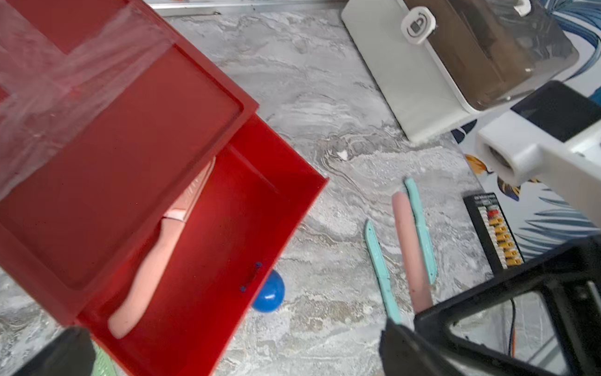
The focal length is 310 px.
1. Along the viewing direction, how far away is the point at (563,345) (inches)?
7 in.
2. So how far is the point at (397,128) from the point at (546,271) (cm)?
~51 cm
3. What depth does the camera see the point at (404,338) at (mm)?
It's 96 mm away.
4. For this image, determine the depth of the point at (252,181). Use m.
0.30 m or so.
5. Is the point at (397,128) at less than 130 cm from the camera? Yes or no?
yes
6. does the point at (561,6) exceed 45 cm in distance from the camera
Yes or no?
yes
